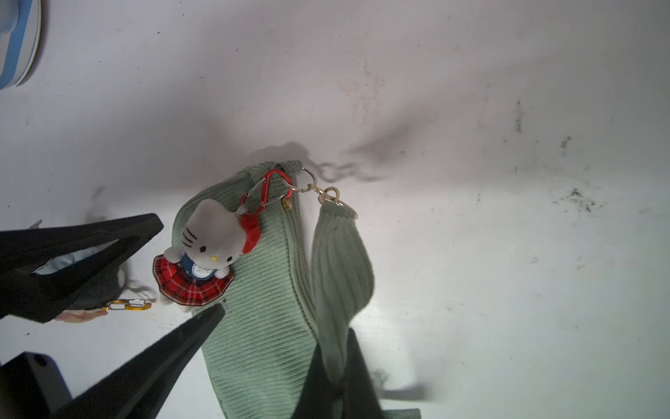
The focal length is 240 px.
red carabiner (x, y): 269,189
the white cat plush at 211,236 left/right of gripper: left
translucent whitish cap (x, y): not in frame
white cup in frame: N
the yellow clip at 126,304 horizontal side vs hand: left
